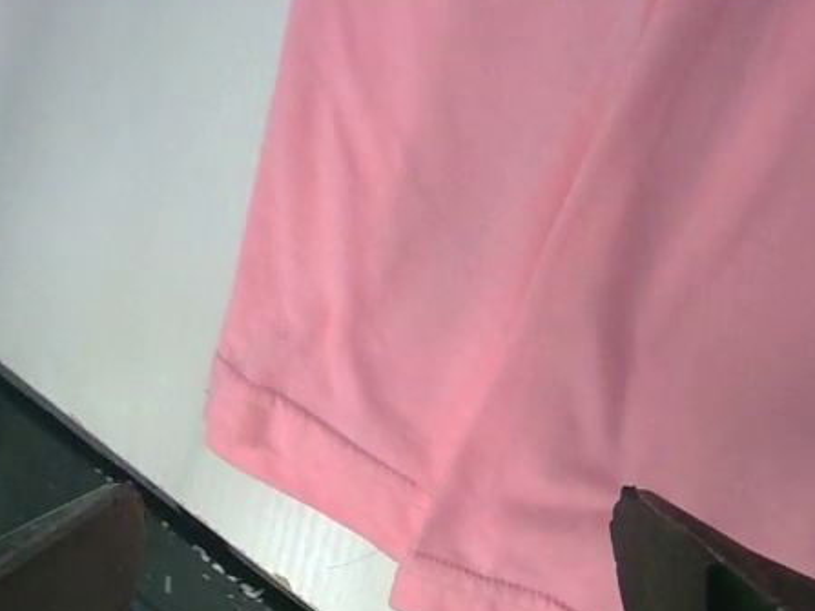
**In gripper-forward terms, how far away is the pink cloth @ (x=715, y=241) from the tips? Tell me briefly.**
Looks like 2.4 inches.

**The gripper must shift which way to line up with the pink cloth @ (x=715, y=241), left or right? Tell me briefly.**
right

